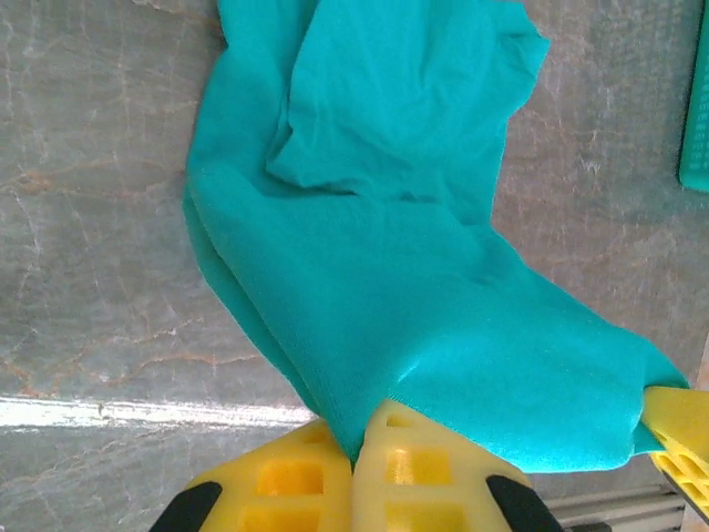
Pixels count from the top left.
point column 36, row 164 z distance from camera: 7.8 inches
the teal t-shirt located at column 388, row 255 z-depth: 9.8 inches
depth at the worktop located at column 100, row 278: 8.6 inches
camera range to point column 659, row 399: 7.6 inches
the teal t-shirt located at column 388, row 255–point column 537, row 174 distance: 8.0 inches
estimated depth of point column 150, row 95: 8.6 inches
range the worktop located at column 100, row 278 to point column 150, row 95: 3.8 inches
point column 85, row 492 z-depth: 8.9 inches
